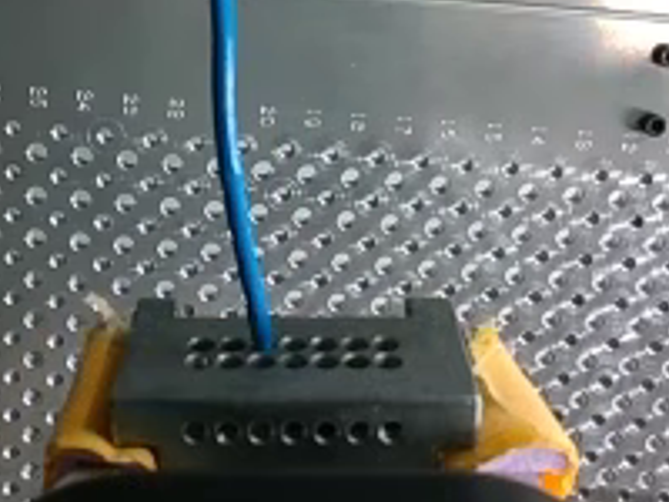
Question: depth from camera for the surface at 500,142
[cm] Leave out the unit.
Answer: 45

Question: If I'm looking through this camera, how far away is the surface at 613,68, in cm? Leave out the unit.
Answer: 44

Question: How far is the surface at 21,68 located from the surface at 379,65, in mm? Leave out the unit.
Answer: 154

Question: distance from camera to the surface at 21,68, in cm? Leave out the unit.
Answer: 42

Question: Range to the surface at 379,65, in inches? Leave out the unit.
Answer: 17

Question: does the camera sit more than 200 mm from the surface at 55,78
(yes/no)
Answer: yes

